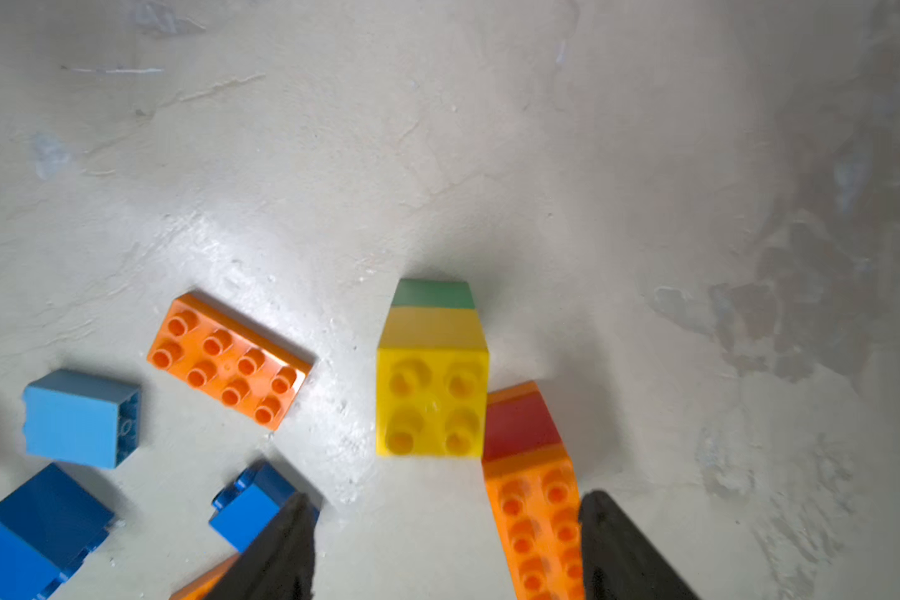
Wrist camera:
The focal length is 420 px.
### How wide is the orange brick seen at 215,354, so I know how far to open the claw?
about 1.3in

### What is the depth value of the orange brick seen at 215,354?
about 7.2in

